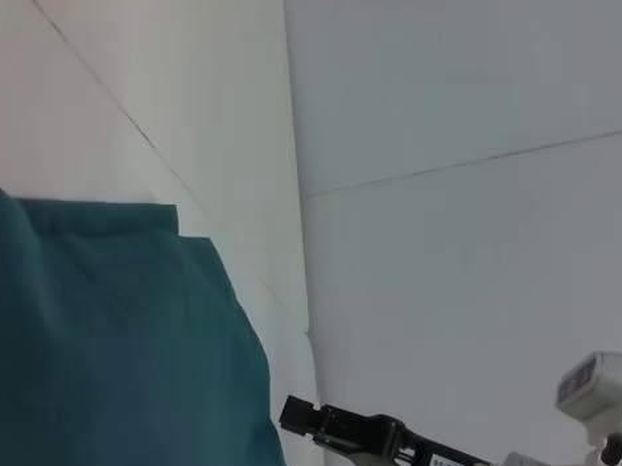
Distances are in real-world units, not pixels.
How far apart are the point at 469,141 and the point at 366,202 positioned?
0.148 meters

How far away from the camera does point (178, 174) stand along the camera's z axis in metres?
0.601

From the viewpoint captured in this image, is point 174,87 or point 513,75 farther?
point 513,75

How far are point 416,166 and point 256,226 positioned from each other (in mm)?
292

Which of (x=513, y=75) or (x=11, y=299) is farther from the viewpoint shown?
(x=513, y=75)

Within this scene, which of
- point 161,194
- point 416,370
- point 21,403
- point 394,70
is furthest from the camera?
point 394,70

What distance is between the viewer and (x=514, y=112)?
99.9 cm

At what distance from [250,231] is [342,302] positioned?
0.241m

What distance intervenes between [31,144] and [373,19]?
801 millimetres

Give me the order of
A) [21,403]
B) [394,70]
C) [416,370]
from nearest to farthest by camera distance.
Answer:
[21,403], [416,370], [394,70]

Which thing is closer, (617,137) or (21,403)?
(21,403)

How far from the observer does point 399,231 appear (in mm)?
989

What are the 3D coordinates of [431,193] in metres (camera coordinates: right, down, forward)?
(0.149, -0.049, 0.995)

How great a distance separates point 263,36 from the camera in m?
1.007

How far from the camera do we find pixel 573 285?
2.937ft

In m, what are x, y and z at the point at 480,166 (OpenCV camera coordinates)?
(0.207, -0.081, 0.987)

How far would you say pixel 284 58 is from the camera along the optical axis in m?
1.121

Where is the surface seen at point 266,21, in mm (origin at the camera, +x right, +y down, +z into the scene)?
(-58, -273, 1042)

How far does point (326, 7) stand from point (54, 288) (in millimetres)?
903

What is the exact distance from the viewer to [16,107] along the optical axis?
0.391 metres

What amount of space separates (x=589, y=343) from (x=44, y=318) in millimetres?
687

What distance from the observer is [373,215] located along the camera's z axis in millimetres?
1010

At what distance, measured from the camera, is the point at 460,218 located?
970 mm
